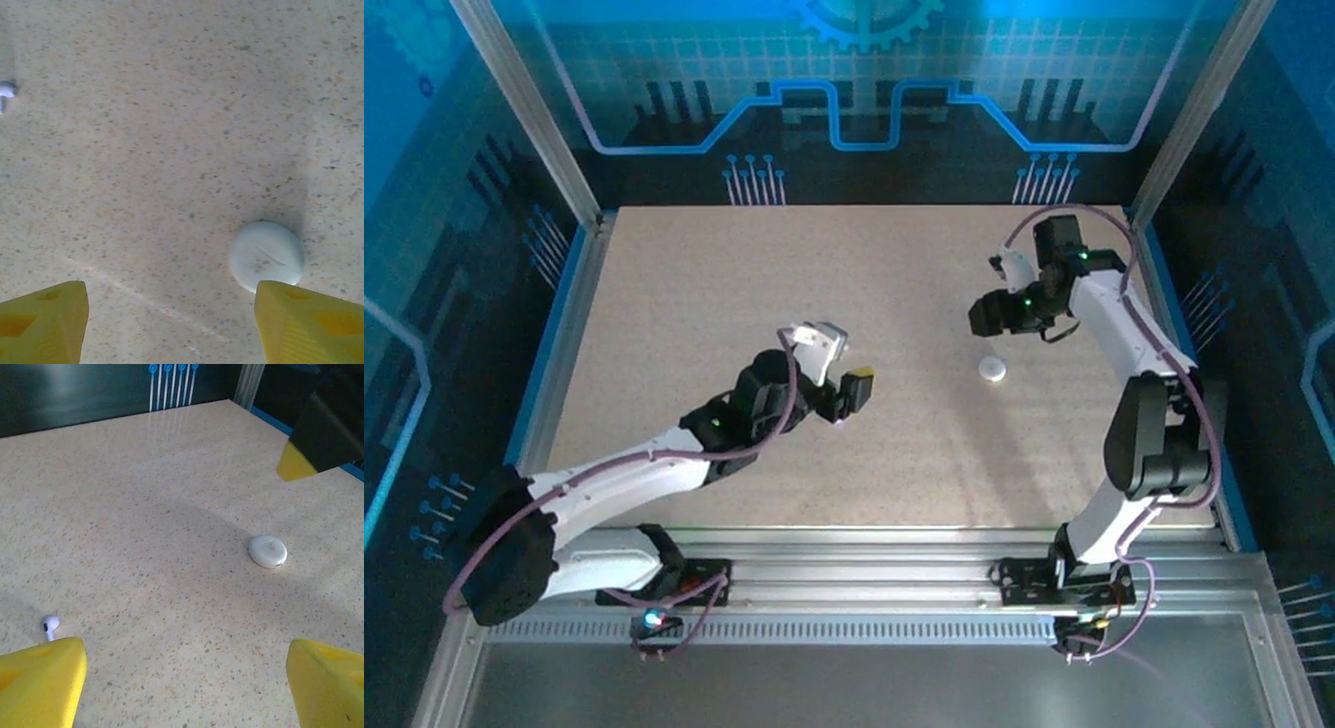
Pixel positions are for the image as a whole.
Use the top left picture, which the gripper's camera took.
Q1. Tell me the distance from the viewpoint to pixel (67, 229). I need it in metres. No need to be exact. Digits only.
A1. 0.26

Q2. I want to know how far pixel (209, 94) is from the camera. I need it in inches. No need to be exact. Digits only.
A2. 9

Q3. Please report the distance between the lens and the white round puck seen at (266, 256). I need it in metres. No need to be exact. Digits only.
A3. 0.19

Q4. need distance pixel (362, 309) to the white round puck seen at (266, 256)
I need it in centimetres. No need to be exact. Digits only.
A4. 12

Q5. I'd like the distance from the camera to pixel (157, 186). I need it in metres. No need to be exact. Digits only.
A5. 0.24

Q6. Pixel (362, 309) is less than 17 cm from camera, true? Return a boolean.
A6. True

